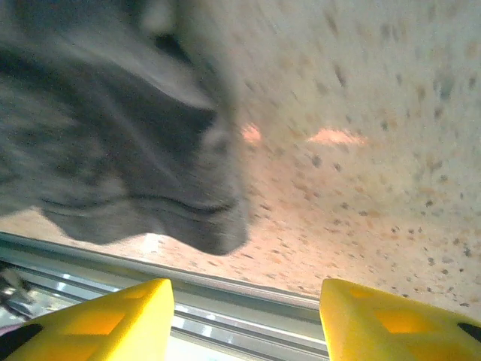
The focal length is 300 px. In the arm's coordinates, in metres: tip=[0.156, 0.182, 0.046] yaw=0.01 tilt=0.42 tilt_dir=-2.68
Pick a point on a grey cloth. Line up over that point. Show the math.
Grey cloth: pixel (117, 143)
Spot straight below the gripper: (280, 213)
Offset right in the picture ~ -0.070 m
Offset up in the picture ~ 0.025 m
Picture right, in the arm's axes = (cos(yaw), sin(yaw)) = (cos(0.01), sin(0.01)) = (1.000, 0.010)
Picture up, in the arm's axes = (-sin(yaw), cos(yaw)) = (-0.010, 1.000)
Move = offset right * picture right + offset up * picture up = -0.070 * (1.000, 0.010) + 0.025 * (-0.010, 1.000) = (-0.070, 0.024) m
Target = tip + move = (0.156, 0.182) + (-0.070, 0.024) = (0.086, 0.206) m
Distance to move = sqrt((-0.070)**2 + 0.024**2) = 0.074 m
Lined up before moving (within 0.02 m)? 0.074 >= 0.02, so no
